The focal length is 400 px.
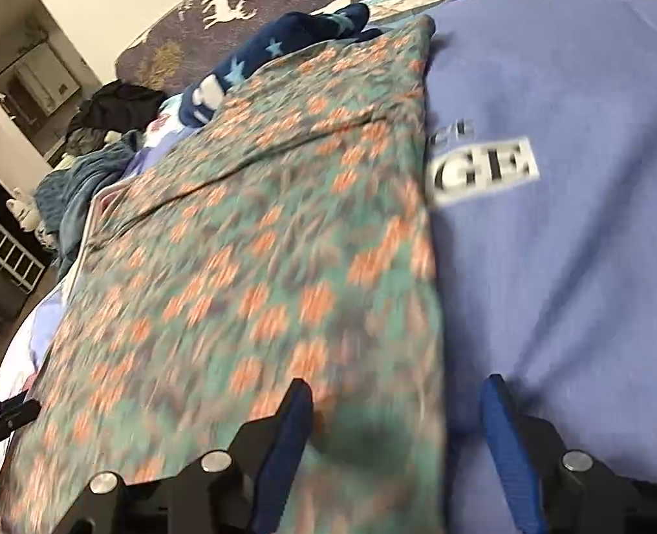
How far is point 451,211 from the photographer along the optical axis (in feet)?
0.550

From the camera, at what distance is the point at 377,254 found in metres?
0.171

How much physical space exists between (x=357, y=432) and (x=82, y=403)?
7.73 inches

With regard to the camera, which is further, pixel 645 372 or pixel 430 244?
pixel 430 244

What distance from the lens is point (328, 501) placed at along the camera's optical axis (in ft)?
0.347

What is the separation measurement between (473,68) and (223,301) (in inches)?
8.94

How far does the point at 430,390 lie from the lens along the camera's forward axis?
115 millimetres

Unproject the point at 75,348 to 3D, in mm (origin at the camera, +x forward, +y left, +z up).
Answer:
(301, 231, -68)

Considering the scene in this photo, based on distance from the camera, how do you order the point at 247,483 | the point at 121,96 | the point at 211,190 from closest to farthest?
1. the point at 247,483
2. the point at 211,190
3. the point at 121,96

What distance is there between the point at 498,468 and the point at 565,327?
0.174 ft

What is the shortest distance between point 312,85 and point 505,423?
37.0cm

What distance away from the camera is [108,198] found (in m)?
0.581

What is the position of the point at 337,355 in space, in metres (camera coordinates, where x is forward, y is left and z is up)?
(0.145, -0.003, -0.032)

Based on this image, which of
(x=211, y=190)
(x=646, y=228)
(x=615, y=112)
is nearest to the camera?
(x=646, y=228)

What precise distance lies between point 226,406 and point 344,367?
56mm

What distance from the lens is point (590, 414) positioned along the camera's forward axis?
88 millimetres

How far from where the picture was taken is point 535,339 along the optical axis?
111 mm

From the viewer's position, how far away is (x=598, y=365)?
0.095 metres

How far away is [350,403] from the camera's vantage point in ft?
0.418

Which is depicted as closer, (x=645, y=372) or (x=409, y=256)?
(x=645, y=372)

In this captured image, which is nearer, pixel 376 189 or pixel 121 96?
pixel 376 189

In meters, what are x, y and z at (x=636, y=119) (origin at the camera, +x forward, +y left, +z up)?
(0.142, -0.146, 0.076)

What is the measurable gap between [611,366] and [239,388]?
139 millimetres
